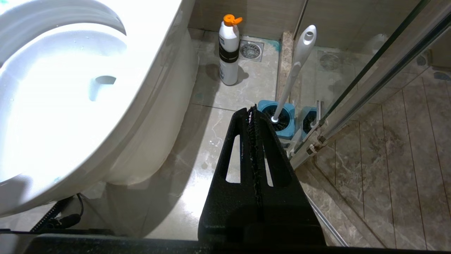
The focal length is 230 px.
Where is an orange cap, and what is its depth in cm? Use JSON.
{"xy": [230, 21], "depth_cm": 64.1}
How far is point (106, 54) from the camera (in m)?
0.548
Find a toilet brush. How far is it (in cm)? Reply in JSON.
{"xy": [279, 110], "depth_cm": 57.9}
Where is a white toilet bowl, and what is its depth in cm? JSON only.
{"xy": [99, 62], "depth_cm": 56.8}
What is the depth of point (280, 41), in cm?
92.5
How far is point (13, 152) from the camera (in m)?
0.426
